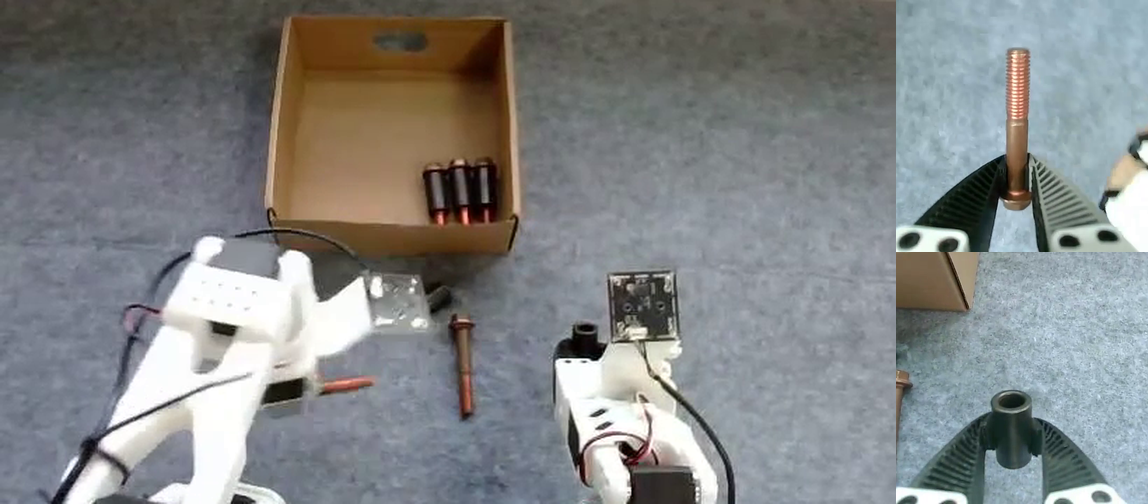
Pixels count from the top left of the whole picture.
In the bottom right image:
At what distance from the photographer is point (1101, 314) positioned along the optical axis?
7.29 inches

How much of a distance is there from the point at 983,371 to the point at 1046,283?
90mm

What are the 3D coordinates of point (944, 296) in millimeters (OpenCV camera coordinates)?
(-54, -57, 171)

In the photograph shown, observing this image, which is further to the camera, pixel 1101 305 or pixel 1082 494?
pixel 1101 305

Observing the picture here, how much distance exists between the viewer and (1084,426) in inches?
6.26

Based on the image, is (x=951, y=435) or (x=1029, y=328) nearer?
(x=951, y=435)

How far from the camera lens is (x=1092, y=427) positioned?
159 mm

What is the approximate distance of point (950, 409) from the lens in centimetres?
16.4

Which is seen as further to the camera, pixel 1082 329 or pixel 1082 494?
pixel 1082 329

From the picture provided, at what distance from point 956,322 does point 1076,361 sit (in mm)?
96

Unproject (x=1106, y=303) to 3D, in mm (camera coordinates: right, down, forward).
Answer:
(67, -59, 188)

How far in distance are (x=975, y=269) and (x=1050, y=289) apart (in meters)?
0.064

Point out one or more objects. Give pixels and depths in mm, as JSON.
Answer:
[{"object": "black sleeve", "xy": [1011, 414], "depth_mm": 101}]

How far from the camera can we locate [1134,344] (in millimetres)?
177

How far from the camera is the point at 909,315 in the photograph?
18.8cm

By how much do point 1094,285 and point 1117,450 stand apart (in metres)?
0.130

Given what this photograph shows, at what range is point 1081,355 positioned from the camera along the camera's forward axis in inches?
6.87

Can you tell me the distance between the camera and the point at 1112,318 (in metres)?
0.184
